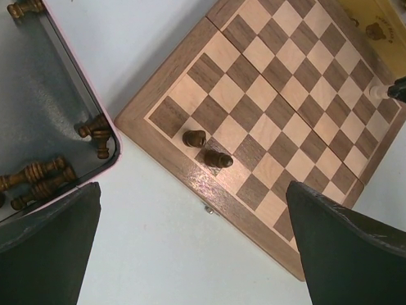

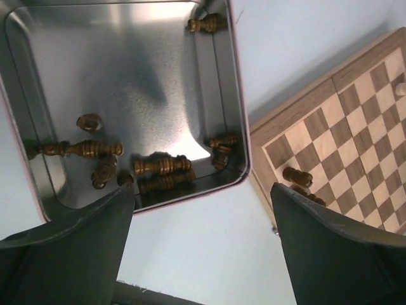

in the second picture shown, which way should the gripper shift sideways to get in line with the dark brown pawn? right
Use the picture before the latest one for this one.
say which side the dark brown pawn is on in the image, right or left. left
